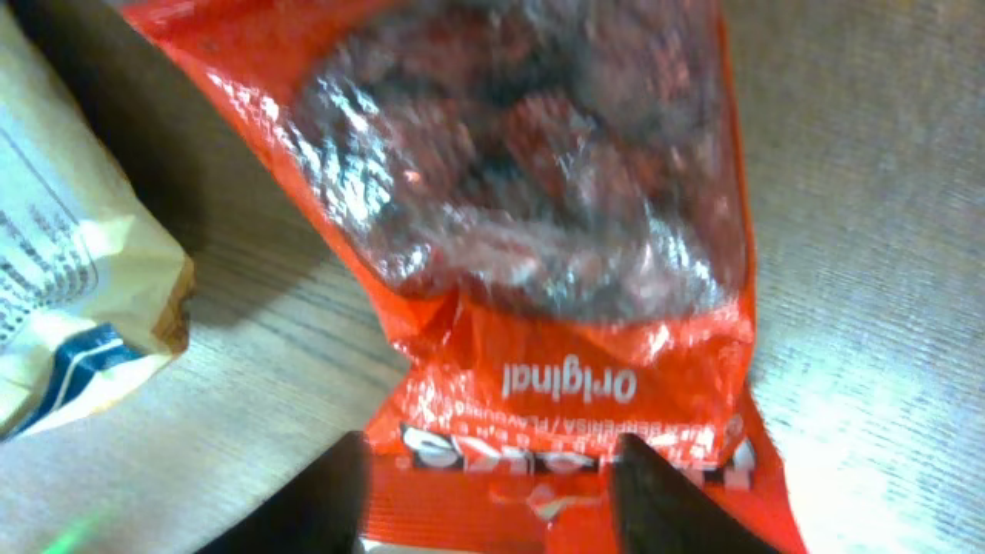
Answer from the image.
Wrist camera view: which way, up or down, to aim the gripper at the red crinkly plastic snack packet? Up, in the camera frame.
How far must the end effector move forward until its tips are level with the red crinkly plastic snack packet? Estimated 2.5 cm.
